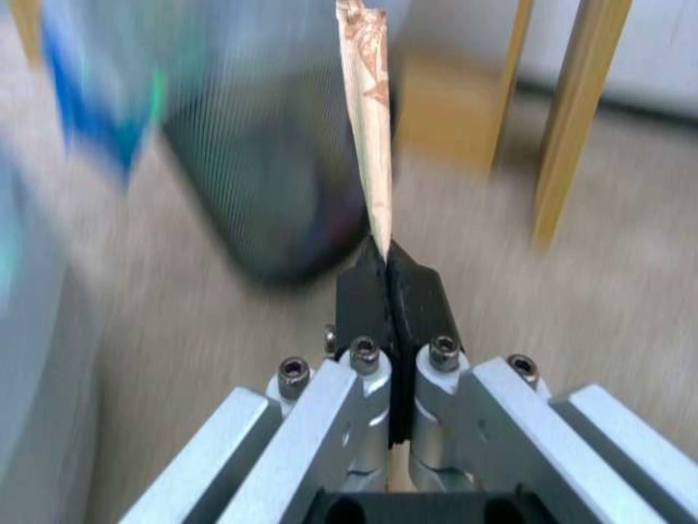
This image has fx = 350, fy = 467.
Input: Could you tell me how far apart the spot at 550,209 and the thin pale wooden stick @ 368,123 really are? Round it.
Output: About 30 centimeters.
Input: Say the depth of the spot at 393,252. Round it.
Output: About 13 centimeters.
Input: What distance separates the thin pale wooden stick @ 368,123 from the camera? Round it.
Output: About 13 centimeters.
Input: 30 centimeters — is the spot at 530,239 closer than that to the camera? (yes/no)
Output: No.
Input: Give me the depth of the spot at 308,295. Round it.
Output: About 36 centimeters.
Input: Could you work out the distance between the spot at 500,60 and the spot at 612,272? Round it.
Output: About 34 centimeters.
